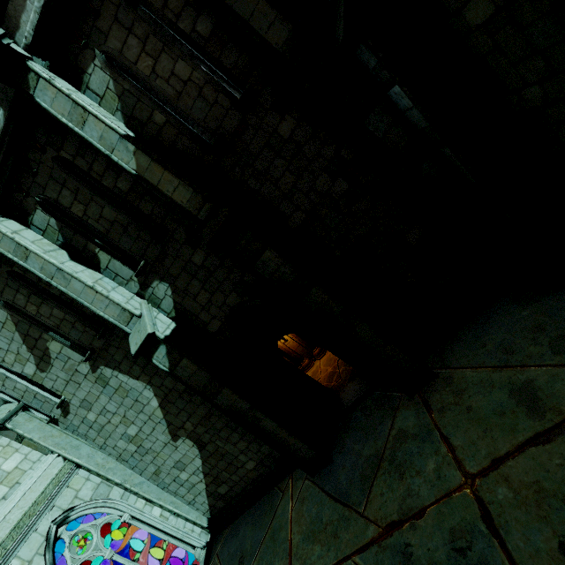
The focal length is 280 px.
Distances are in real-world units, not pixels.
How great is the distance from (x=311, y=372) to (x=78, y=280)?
298 inches

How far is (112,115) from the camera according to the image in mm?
5441

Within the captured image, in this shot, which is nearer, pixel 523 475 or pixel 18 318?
pixel 523 475

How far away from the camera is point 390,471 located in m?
5.28

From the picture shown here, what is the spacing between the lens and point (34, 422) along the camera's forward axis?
323 inches

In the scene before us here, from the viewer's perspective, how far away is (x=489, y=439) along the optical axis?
4.25m

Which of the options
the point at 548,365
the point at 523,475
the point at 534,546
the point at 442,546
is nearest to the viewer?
the point at 534,546

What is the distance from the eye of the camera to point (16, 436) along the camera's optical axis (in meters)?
7.92

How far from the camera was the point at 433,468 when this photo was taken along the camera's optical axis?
15.4 feet

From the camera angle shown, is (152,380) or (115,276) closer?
(115,276)

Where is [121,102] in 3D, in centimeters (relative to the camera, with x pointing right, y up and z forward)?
(-306, 341, 537)

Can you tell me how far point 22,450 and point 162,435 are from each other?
152 inches

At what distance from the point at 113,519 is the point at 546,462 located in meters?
10.3

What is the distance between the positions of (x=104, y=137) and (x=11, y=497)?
893 centimetres

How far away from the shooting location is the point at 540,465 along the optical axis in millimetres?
3596

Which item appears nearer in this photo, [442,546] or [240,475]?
[442,546]

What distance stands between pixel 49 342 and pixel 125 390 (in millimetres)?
2315

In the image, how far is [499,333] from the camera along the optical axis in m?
5.16

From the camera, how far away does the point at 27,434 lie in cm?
786

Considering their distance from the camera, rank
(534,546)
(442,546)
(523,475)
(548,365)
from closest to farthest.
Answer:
(534,546) → (523,475) → (442,546) → (548,365)

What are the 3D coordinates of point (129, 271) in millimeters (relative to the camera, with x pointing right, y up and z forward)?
(-3579, 258, 6602)

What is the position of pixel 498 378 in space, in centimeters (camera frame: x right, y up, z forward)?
(358, -159, 468)

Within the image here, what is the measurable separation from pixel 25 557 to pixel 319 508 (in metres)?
6.79
